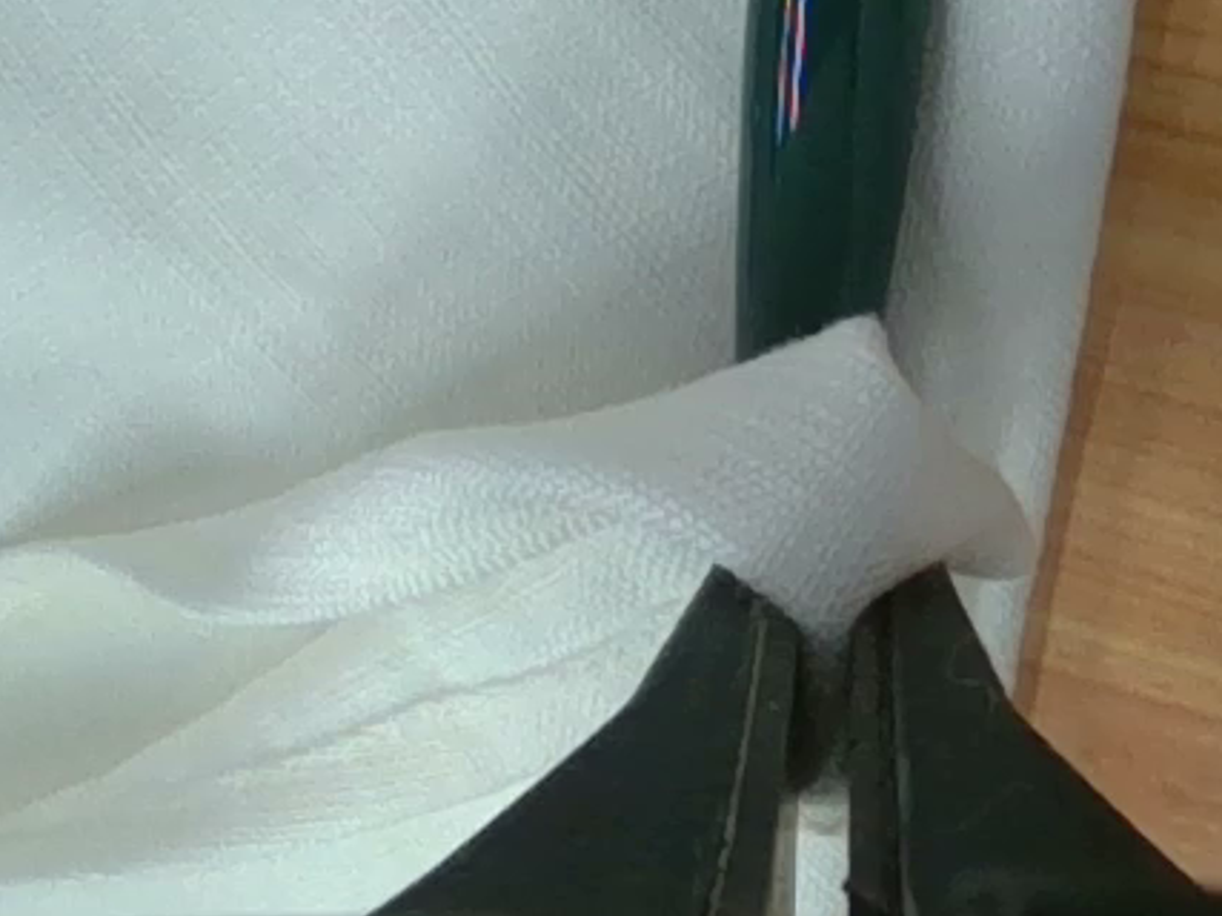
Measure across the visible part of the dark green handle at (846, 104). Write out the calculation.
Real size ≈ 1.5 cm
Edges: (746, 94), (914, 111)
Size in the image = √((914 − 746)² + (111 − 94)²) = 169 px
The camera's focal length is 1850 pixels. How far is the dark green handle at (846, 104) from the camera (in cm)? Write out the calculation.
Depth = focal length × real size / size in the image = 1850 × 1.5 / 169 = 16.4 cm
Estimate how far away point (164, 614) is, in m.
0.22
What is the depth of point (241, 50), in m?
0.19
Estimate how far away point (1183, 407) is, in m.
0.18
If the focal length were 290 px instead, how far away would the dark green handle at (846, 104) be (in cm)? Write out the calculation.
Depth = focal length × real size / size in the image = 290 × 1.5 / 169 = 2.6 cm
